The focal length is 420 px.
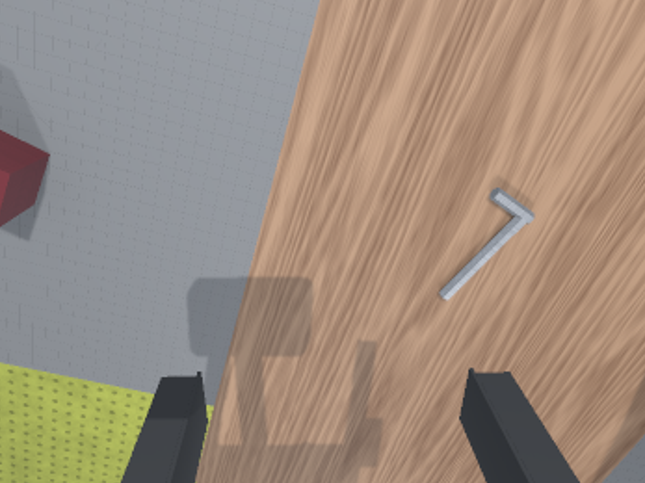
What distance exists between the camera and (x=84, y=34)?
0.616 feet

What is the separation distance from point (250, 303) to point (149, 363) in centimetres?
8.6

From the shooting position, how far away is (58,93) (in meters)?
0.20

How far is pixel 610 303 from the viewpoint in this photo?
0.27 meters

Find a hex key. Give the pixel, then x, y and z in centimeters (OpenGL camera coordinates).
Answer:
(495, 244), at (9.6, -0.1, -24.2)

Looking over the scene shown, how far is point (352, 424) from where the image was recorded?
12.40 inches

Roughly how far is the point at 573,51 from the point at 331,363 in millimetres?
222

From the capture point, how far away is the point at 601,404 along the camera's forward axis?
12.28 inches

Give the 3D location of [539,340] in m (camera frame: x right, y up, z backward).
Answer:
(0.139, -0.063, -0.284)

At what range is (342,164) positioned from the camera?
0.22 metres

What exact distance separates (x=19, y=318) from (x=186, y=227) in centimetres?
13.3

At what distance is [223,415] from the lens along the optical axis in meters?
0.31

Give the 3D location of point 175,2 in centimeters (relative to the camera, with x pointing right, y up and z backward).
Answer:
(-6.8, 11.0, -18.4)

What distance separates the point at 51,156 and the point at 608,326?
1.133ft

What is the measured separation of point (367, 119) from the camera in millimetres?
212
